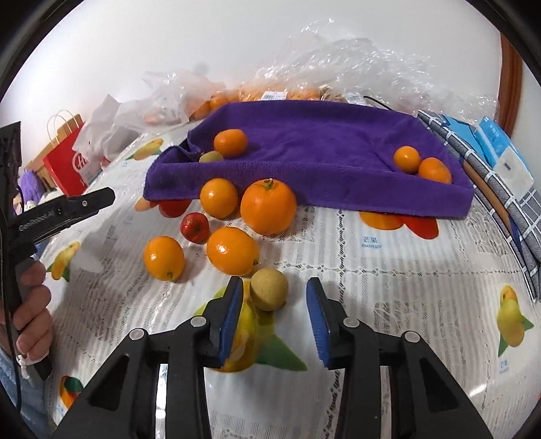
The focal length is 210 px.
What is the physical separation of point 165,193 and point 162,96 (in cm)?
22.6

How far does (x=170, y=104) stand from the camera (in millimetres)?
294

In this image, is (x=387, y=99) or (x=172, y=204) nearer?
(x=172, y=204)

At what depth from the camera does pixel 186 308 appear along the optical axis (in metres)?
0.126

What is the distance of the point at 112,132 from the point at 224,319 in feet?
1.965

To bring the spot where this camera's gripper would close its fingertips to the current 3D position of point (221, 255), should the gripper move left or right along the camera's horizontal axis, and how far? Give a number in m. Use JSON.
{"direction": "left", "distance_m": 0.034}

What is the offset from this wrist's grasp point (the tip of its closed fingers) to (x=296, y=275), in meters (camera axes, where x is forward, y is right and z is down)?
(0.010, 0.013, -0.006)

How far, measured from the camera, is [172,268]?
0.129 m

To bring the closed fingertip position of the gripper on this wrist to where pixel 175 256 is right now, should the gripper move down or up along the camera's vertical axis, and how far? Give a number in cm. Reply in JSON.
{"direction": "up", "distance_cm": 1.8}

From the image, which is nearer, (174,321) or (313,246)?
(174,321)

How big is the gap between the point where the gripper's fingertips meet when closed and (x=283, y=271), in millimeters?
16

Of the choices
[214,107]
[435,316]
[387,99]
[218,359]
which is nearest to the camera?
[218,359]

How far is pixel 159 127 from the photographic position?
0.360 m

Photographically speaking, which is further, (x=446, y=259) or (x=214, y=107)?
(x=214, y=107)

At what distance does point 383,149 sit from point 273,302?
231mm

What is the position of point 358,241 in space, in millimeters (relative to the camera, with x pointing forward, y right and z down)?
(154, 65, 9)

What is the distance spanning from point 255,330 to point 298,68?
1.549ft

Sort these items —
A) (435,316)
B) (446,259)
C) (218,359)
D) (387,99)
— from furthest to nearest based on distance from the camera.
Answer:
(387,99) > (446,259) > (435,316) > (218,359)

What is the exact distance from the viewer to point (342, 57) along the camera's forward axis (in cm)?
31.2

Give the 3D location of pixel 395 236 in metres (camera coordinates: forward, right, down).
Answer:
(0.153, 0.100, 0.006)

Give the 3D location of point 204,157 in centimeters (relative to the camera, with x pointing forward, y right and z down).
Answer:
(20.2, -7.5, -7.7)

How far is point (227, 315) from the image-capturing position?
0.081 m

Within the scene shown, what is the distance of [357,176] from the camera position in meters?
0.152

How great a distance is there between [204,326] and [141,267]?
117mm

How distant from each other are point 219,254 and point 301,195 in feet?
0.281

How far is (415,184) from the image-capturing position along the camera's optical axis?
144 millimetres

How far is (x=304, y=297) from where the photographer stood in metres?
0.129
